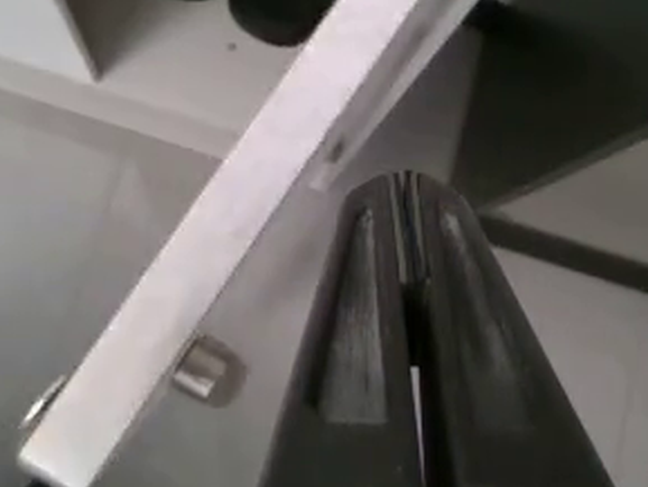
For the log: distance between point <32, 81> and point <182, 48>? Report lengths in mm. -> 245
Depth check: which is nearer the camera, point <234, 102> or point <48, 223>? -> point <234, 102>
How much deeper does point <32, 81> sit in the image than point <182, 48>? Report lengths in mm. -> 123
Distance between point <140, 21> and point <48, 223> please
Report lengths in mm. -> 299
